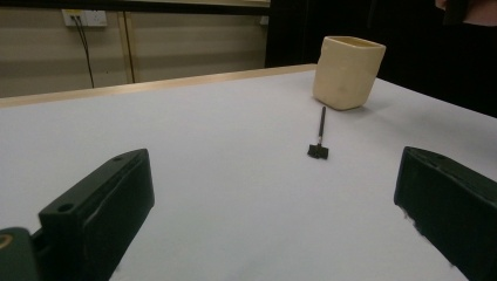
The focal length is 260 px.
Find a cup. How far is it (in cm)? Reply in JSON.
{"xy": [349, 72], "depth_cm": 40.3}
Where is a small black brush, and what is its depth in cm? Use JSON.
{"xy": [319, 137], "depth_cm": 35.0}
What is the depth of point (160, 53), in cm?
148.7
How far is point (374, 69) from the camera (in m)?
0.42
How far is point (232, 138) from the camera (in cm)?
33.3
